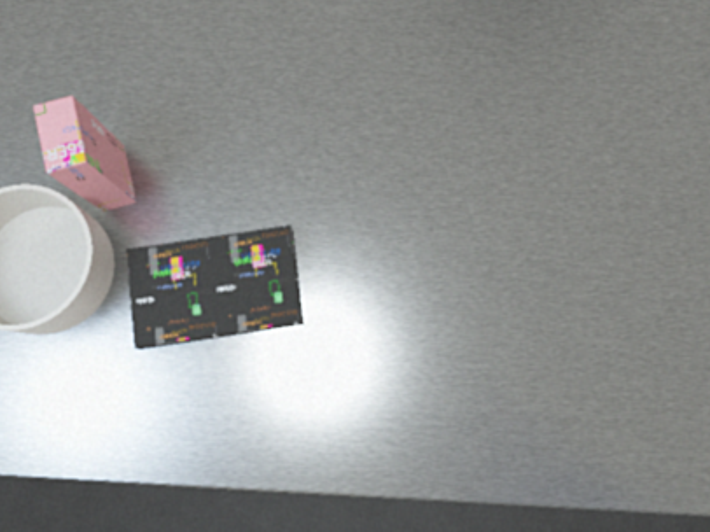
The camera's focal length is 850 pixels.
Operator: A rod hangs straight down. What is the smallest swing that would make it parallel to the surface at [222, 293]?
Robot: 90 degrees
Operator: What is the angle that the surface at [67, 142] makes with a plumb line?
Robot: 90 degrees
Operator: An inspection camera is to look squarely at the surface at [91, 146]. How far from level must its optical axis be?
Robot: 0 degrees
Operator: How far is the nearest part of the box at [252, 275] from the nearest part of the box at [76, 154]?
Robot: 5.1 centimeters
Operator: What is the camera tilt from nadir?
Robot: 11 degrees
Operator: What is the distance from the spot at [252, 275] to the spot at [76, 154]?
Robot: 20.1 centimeters
